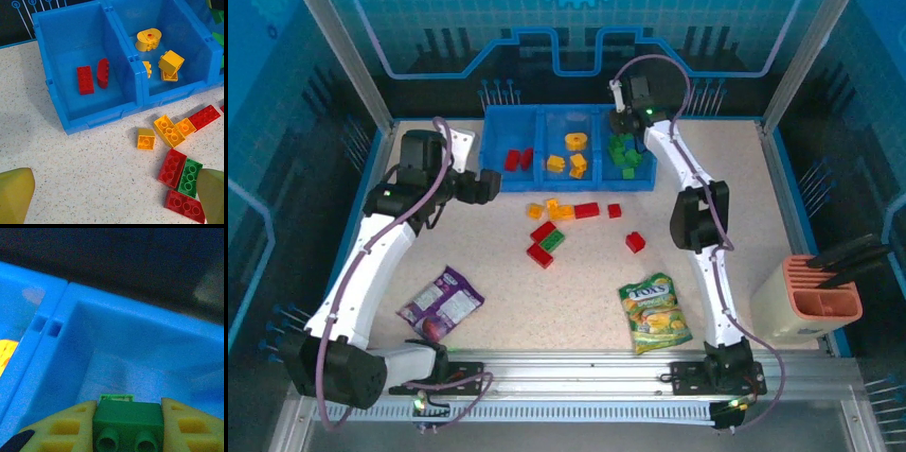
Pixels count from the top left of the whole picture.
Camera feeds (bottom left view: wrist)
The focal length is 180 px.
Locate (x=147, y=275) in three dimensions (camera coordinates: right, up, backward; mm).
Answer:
(42, 75, -210)

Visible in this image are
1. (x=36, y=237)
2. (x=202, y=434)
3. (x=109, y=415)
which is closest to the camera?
(x=202, y=434)

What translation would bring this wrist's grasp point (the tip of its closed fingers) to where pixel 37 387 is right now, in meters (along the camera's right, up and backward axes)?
(-0.050, 0.008, -0.014)

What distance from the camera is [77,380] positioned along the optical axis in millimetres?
186

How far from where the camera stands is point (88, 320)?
0.148 meters

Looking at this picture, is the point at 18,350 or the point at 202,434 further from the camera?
the point at 18,350

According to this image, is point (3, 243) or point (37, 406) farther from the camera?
point (3, 243)

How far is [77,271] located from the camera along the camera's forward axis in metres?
0.247

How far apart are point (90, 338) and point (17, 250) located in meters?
0.168

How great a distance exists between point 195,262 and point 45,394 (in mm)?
175

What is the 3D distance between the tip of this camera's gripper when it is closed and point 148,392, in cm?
12.3

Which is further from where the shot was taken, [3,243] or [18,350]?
[3,243]

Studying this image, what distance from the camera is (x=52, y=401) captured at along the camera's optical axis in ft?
0.432

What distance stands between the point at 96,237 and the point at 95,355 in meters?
0.128

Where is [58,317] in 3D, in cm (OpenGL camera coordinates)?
(-3.4, 1.5, -12.2)

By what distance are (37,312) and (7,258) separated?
7.78 inches

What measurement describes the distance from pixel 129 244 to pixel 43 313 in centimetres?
11.6

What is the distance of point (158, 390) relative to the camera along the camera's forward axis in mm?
209

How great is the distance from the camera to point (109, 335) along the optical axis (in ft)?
0.542

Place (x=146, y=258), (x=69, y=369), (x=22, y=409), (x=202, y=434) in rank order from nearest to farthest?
(x=202, y=434), (x=22, y=409), (x=69, y=369), (x=146, y=258)

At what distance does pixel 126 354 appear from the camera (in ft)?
0.644

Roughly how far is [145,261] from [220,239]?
0.237 ft

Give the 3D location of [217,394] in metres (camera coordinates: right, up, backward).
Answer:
(0.091, -0.047, -0.149)

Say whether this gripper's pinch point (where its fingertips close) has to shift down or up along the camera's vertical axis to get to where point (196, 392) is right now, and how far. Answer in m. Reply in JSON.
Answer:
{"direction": "down", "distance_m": 0.021}

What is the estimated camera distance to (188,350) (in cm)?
14.1

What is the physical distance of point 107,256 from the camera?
8.08 inches

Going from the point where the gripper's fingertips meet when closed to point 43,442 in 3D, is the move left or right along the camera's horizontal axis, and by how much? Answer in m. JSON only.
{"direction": "left", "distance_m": 0.030}
